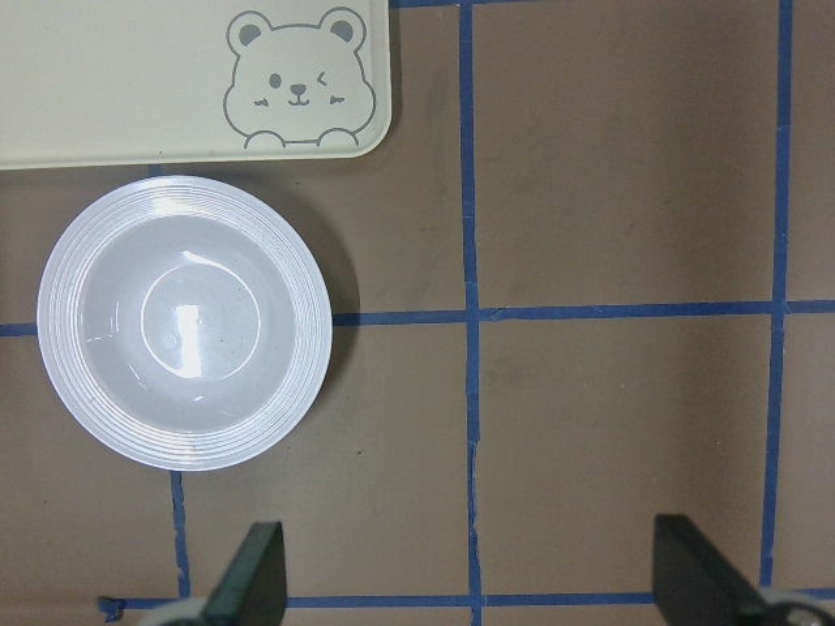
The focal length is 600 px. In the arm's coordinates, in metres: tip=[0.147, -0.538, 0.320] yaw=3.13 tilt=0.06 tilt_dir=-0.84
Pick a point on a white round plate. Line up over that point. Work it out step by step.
White round plate: pixel (184, 309)
Where the gripper would land: (452, 364)
Offset right in the picture: about -0.211 m
Offset up in the picture: about 0.048 m
Picture right, in the arm's axes = (cos(yaw), sin(yaw)) = (cos(3.13), sin(3.13)) = (-1.000, 0.012)
Picture up, in the arm's axes = (-sin(yaw), cos(yaw)) = (-0.012, -1.000)
Move = offset right * picture right + offset up * picture up = -0.211 * (-1.000, 0.012) + 0.048 * (-0.012, -1.000) = (0.210, -0.051) m
New position = tip + move = (0.147, -0.538) + (0.210, -0.051) = (0.357, -0.589) m
Length of the move = sqrt(0.210^2 + (-0.051)^2) = 0.216 m
Already lined up (within 0.02 m)? 0.216 >= 0.02, so no
